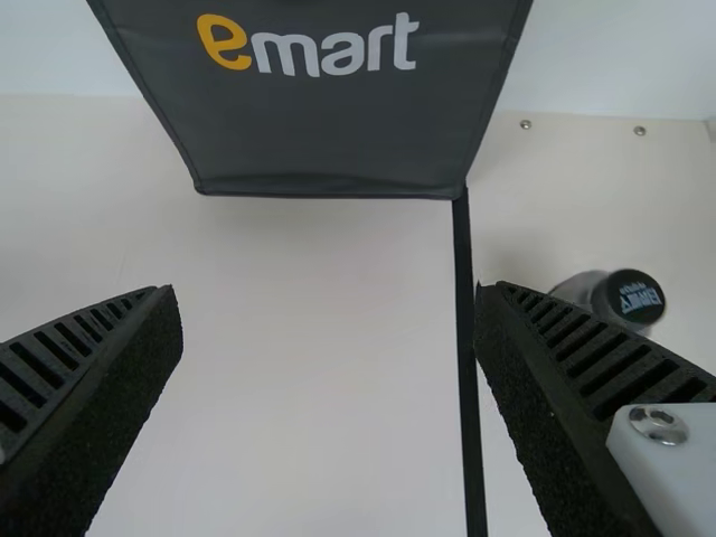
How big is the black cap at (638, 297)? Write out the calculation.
Physical size ≈ 3.8 cm
Edges: (605, 297), (663, 297)
Size in pixels = 663 - 605 = 58 px
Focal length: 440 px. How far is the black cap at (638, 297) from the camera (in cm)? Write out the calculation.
Depth = focal length × physical size / size in pixels = 440 × 3.8 / 58 = 28.8 cm
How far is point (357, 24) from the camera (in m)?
0.281
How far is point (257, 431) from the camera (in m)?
0.395
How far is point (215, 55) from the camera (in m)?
0.308
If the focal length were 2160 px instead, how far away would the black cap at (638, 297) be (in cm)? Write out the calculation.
Depth = focal length × physical size / size in pixels = 2160 × 3.8 / 58 = 141.5 cm
